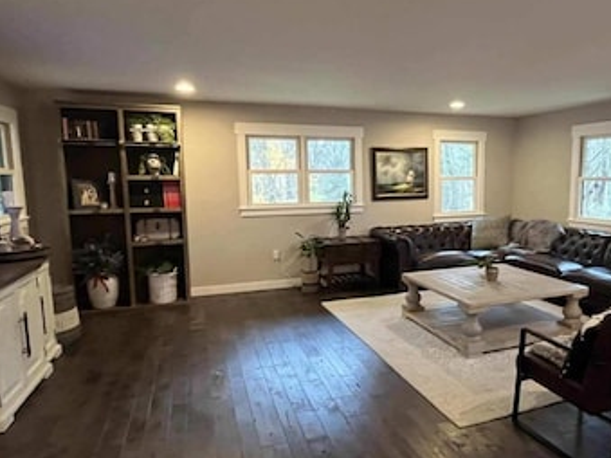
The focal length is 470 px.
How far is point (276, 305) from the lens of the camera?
5.68 meters

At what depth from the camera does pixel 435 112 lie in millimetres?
6763

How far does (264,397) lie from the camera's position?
334cm

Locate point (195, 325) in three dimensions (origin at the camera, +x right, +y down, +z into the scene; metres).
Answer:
(-1.06, 0.99, 5.07)

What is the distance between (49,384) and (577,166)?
6.30m

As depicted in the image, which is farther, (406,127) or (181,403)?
(406,127)

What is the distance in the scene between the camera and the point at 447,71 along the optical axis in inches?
162

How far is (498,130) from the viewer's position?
7133mm

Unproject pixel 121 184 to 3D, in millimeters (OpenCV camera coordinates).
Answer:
(-2039, -510, 5922)

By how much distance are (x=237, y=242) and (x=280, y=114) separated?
1767 mm

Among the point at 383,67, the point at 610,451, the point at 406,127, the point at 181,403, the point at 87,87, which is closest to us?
the point at 610,451

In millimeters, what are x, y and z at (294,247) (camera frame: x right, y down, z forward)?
(-81, 259, 6540)

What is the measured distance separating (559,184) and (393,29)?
4559mm

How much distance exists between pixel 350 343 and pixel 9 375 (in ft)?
7.96

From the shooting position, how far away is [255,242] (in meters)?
6.44

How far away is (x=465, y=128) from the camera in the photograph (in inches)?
275

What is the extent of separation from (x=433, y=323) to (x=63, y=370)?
123 inches

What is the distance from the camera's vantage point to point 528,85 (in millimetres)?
4617

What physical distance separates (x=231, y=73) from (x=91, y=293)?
9.82ft

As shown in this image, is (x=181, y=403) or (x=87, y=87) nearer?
(x=181, y=403)

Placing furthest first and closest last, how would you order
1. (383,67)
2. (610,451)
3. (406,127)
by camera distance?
(406,127), (383,67), (610,451)

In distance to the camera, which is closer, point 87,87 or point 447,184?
point 87,87

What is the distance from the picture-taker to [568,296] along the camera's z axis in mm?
3981
